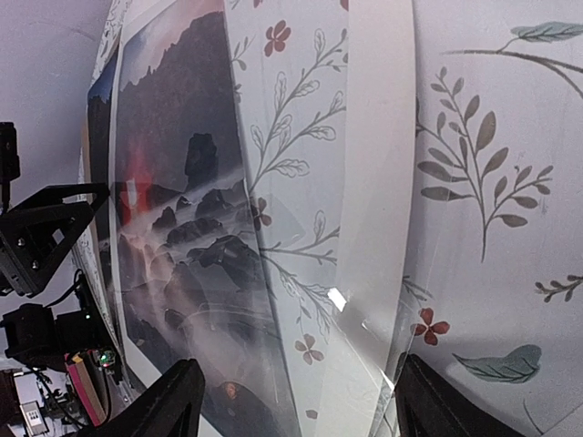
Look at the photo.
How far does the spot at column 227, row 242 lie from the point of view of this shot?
~15.1 cm
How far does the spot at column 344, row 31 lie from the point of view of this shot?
~9.9 cm
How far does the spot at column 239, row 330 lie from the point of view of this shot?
~15.0 cm
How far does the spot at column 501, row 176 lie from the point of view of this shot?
~7.2 cm
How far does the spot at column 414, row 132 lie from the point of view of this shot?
~8.8 cm
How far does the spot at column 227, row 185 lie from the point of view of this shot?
~14.8 cm
